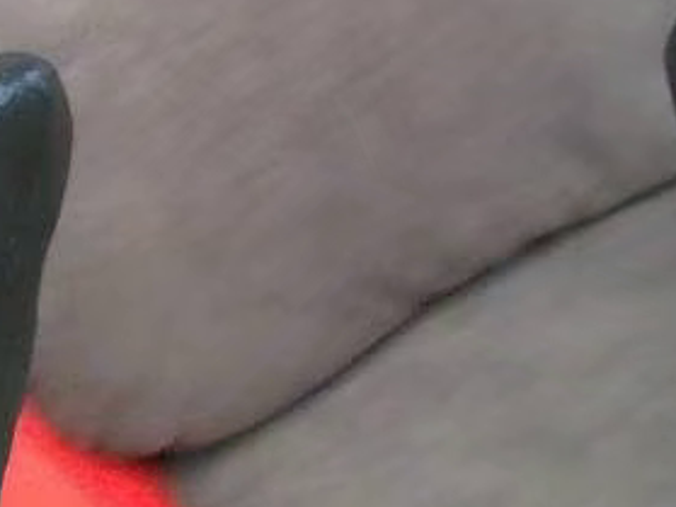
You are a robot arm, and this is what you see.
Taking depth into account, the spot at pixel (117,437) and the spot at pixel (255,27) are 16.5 centimeters apart.
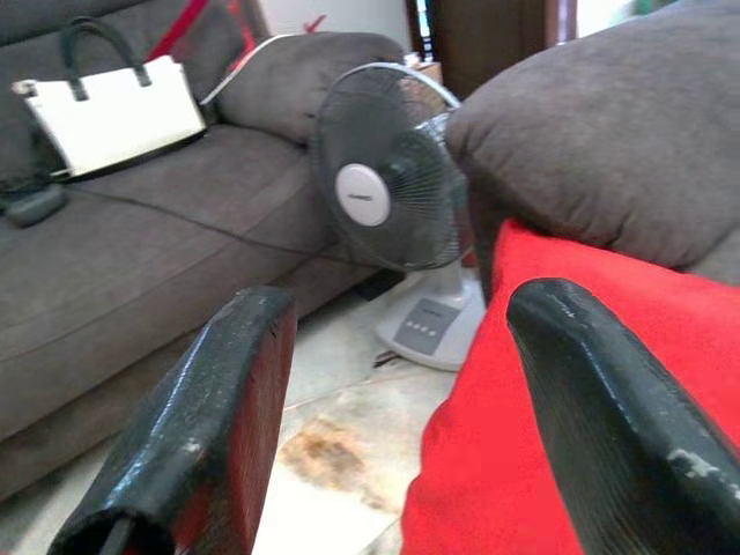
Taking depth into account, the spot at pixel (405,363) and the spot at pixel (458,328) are 13.3 centimeters apart.
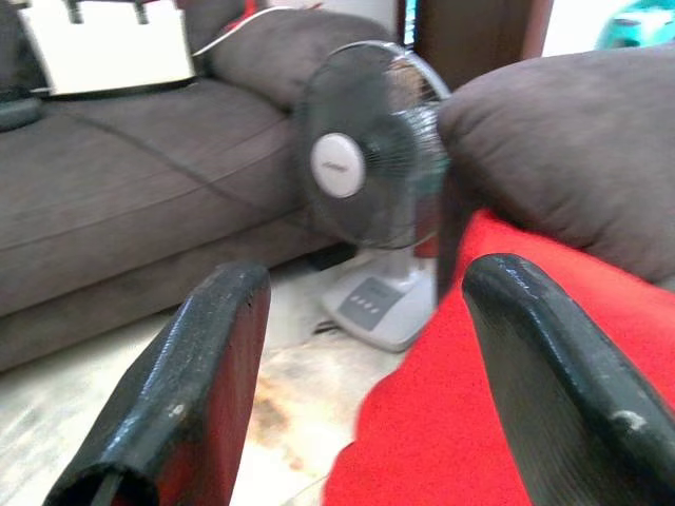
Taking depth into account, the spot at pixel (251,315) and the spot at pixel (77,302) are 83.8 centimeters apart.
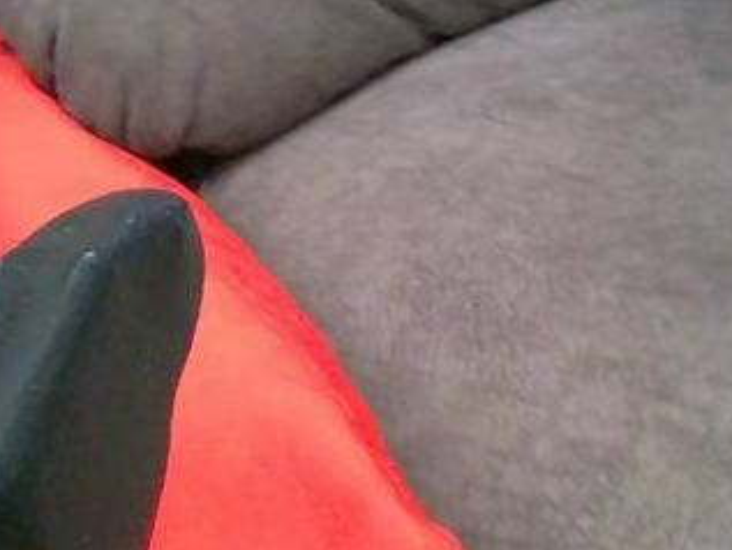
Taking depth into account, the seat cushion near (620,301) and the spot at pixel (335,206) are 12.6 centimeters apart.
